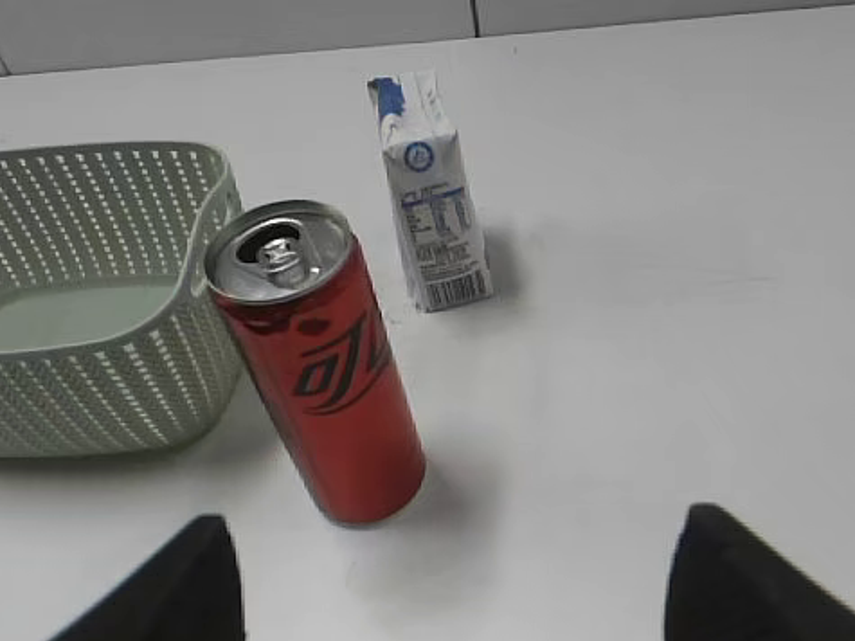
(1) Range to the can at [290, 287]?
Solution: Roughly 298 millimetres.
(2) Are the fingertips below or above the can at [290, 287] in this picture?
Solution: Below.
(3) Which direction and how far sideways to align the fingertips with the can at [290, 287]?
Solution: Left by 52 millimetres.
